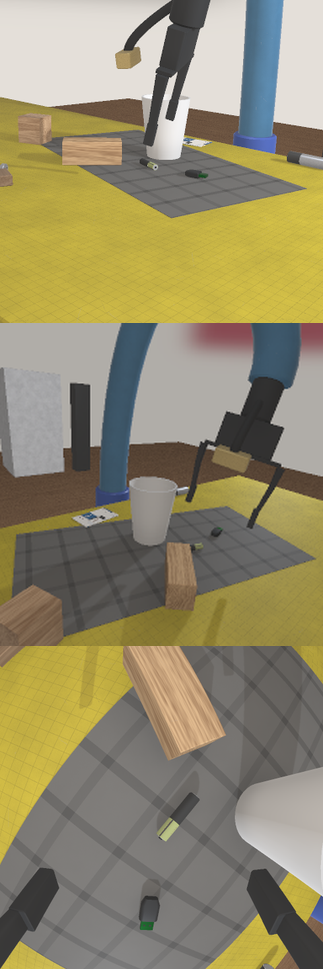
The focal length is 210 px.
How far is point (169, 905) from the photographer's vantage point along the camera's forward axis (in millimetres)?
180

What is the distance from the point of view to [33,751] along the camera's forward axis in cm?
14.8

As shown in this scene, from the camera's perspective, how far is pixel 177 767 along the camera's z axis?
171mm

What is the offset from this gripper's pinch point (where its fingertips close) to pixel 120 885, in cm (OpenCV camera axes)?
(-3.0, 2.8, 6.9)

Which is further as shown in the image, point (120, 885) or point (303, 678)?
point (303, 678)

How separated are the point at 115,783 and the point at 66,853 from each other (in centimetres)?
7.2

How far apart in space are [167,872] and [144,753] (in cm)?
10.3

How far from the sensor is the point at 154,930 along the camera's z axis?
0.18m

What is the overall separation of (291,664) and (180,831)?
0.836 ft

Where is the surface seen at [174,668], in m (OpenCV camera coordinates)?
(0.009, -0.098, 0.124)

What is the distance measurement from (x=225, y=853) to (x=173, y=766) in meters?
0.09

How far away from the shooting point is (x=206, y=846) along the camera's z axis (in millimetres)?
182

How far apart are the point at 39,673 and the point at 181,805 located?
0.18m

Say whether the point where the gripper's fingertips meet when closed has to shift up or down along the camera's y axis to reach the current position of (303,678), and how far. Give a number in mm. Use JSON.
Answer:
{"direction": "up", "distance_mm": 209}

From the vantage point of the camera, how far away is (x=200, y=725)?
0.13 metres

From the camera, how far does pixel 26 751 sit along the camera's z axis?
147 millimetres

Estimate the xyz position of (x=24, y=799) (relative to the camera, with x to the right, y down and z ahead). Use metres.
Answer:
(-0.116, -0.007, 0.150)

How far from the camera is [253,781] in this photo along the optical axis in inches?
7.30

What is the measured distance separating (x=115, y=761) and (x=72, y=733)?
0.144 ft

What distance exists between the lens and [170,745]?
0.14m

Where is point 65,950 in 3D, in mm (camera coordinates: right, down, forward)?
(-99, 148, 165)
